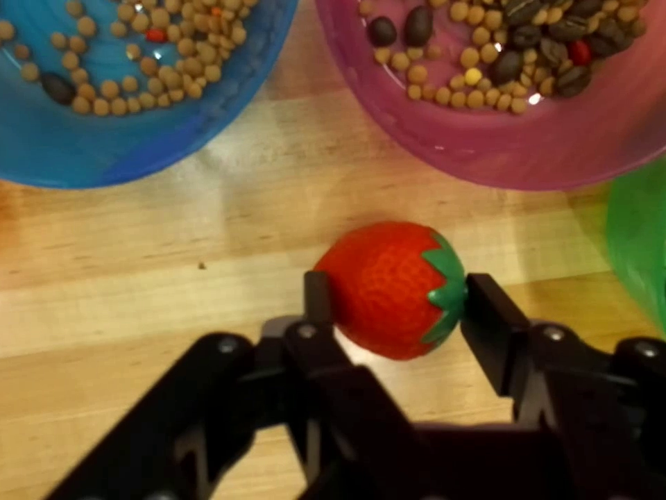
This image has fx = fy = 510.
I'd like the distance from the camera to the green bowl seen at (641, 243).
That's 15.2cm.
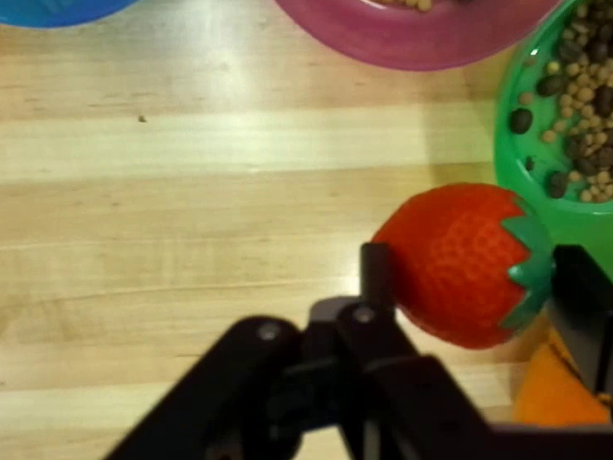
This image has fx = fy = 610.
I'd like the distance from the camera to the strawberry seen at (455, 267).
That's 14.7cm.
